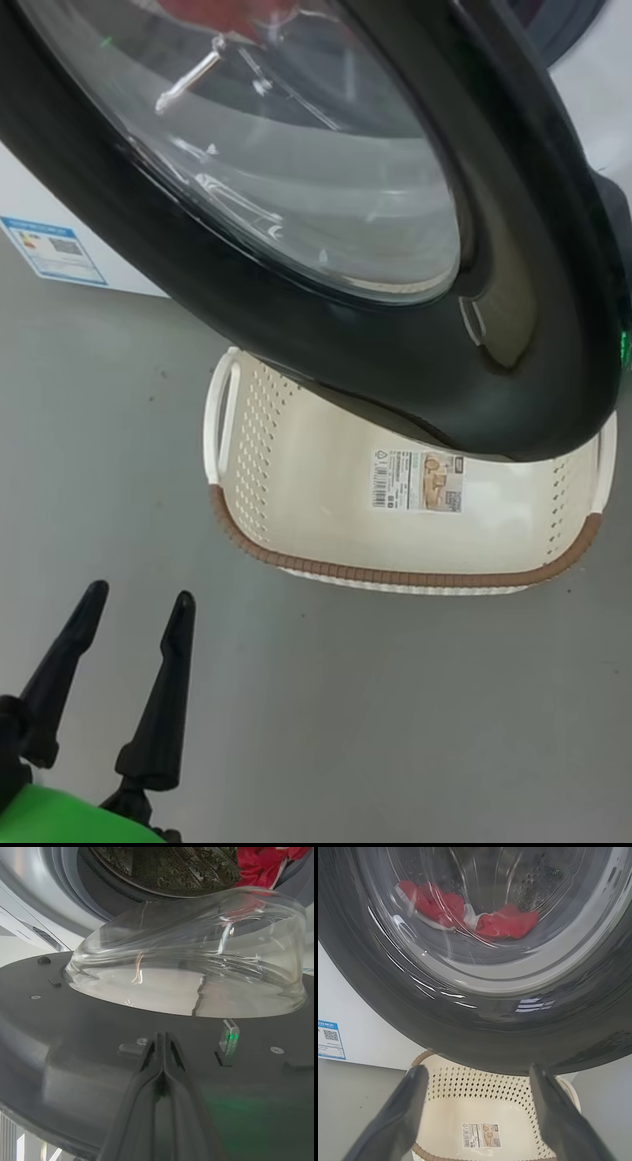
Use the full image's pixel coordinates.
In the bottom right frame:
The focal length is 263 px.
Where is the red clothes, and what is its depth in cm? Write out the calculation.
Pixel: (505, 922)
Edges: (409, 899), (531, 929)
Size in the image = sqrt((531 - 409)^2 + (929 - 899)^2) = 126 px
Actual size: about 19.1 cm
Distance from the camera = focal length * actual size / size in the image = 263 * 19.1 / 126 = 39.9 cm
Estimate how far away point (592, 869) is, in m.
0.34
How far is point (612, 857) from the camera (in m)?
0.31
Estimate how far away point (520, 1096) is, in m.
0.57
